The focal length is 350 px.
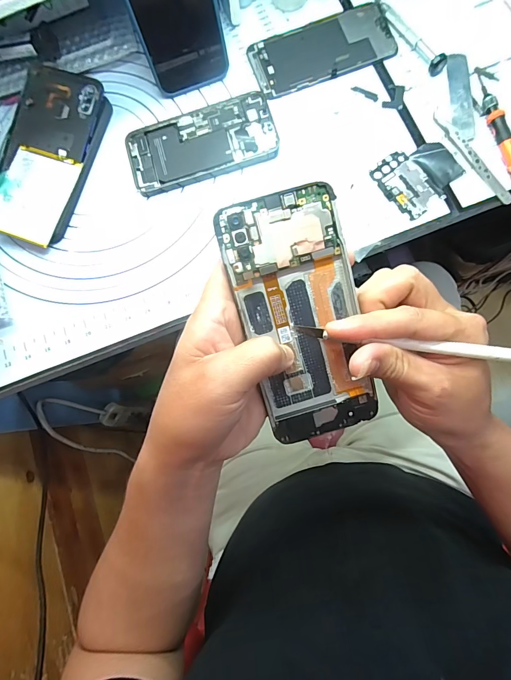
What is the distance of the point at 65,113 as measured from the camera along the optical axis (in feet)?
1.148

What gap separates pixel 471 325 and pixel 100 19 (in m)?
0.451

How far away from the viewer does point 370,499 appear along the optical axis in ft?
1.125

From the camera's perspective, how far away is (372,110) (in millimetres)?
342

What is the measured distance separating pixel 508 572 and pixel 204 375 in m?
0.250

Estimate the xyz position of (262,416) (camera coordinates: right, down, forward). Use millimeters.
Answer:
(5, 50, 231)

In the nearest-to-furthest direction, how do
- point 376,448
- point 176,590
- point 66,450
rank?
point 176,590, point 376,448, point 66,450

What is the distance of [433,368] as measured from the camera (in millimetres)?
211

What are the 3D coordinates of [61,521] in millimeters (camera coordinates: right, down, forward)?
(-304, 285, 550)

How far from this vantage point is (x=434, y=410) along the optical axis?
21.6cm

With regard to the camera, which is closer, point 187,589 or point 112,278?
point 187,589

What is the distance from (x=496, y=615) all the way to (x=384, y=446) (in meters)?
0.303

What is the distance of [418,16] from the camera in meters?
0.350

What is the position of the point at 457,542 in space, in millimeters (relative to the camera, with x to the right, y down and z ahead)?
(156, 157, 272)

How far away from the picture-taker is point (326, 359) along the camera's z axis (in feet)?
0.749

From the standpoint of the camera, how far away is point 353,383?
234mm

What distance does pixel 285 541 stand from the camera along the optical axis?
0.311m

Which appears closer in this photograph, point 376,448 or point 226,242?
point 226,242

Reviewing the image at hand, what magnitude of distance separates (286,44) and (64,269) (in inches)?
12.57

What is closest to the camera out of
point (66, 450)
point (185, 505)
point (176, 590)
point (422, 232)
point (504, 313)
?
point (185, 505)

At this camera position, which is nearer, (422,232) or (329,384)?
(329,384)

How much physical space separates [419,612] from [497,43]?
488mm

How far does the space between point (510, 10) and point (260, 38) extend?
0.819ft
